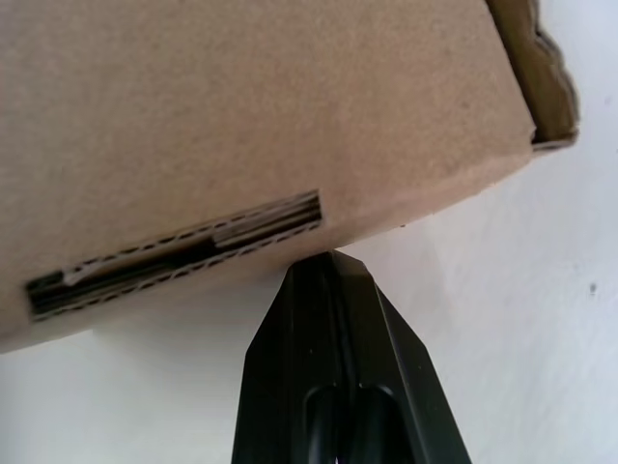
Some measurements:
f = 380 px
Q1. Is the surface at (370, 208) nearer than 10 cm to the camera or not? Yes or no?
A1. Yes

Q2. How far away does the surface at (495, 376) sit from the point where this was shot? Tell me briefly.
A2. Around 10.8 cm.

Q3. Give me the depth of the surface at (402, 38). Tell me briefly.
A3. About 6.2 cm.

Q4. What depth does the camera see the surface at (547, 350) at? Tell me briefly.
A4. Close to 11.0 cm.

Q5. What distance is the surface at (438, 86) from the camera at? Tell me briefly.
A5. Approximately 6.3 cm.

Q6. Who's closer to the camera, the surface at (351, 117) or the surface at (608, 436)? Tell me briefly.
A6. The surface at (351, 117).

